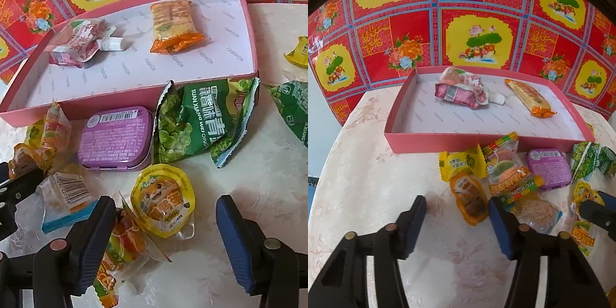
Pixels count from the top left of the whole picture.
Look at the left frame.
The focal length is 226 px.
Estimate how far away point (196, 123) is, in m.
0.119
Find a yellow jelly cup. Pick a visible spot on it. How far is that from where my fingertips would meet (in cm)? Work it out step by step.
Where the fingertips would meet: at (169, 204), depth ≈ 12.9 cm
Yellow jelly cup: at (165, 201), depth ≈ 11.7 cm
Ahead = object depth - fingertip depth = 11.7 - 12.9 = -1.2 cm
Right of the fingertips ≈ -0.2 cm
Down from the fingertips ≈ -0.5 cm
Total distance = sqrt(ahead^2 + right^2 + down^2) = sqrt((-1.2)^2 + (-0.2)^2 + (-0.5)^2) = 1.3 cm
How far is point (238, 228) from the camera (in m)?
0.084
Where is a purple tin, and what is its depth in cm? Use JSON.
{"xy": [115, 136], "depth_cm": 15.1}
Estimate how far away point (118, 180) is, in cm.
15.2
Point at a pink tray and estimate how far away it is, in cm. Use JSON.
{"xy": [108, 101], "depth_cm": 16.2}
